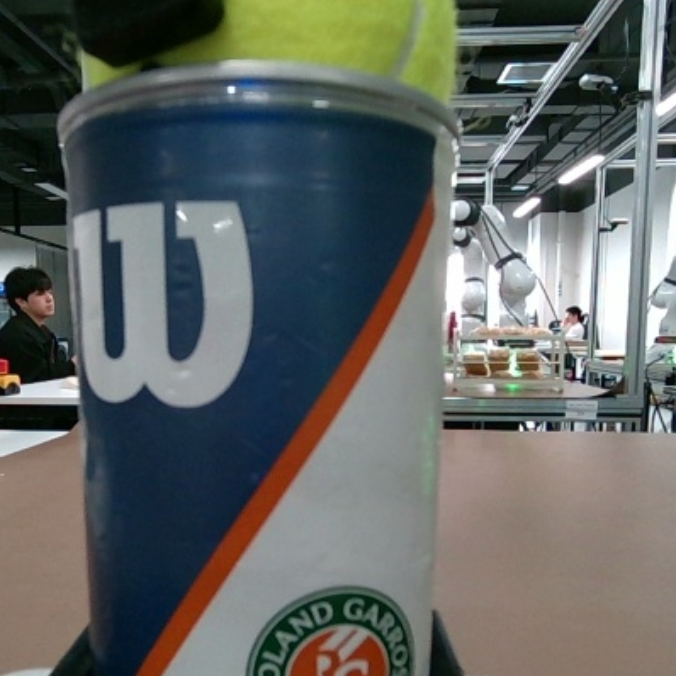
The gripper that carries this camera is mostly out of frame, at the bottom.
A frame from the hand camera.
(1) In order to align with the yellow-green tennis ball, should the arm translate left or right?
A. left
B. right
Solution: B
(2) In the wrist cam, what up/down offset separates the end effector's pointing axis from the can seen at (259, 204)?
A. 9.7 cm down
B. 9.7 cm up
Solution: B
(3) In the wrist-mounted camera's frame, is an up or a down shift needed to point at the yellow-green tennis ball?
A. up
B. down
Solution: A
